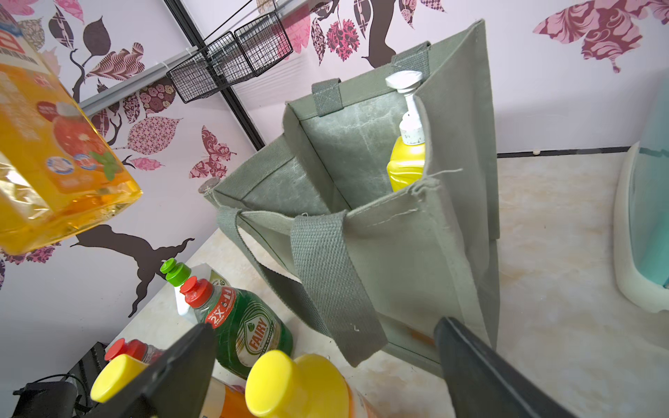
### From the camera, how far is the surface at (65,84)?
552 millimeters

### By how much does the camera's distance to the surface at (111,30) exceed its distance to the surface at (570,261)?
292 millimeters

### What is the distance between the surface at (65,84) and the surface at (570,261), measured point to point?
1030 millimeters

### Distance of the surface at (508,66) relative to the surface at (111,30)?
935 millimeters

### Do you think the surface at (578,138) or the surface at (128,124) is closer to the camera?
The surface at (578,138)

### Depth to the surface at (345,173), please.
387 millimeters

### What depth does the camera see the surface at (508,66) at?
444 millimeters

